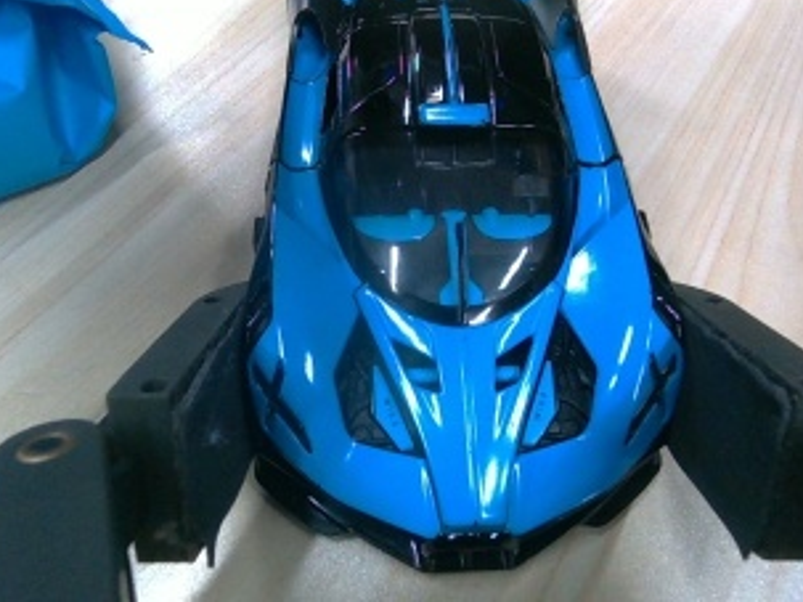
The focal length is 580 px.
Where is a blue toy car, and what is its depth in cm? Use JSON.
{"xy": [465, 319], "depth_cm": 7.9}
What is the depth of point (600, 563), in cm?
9.3
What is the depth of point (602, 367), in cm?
7.7
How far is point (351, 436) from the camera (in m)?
0.074
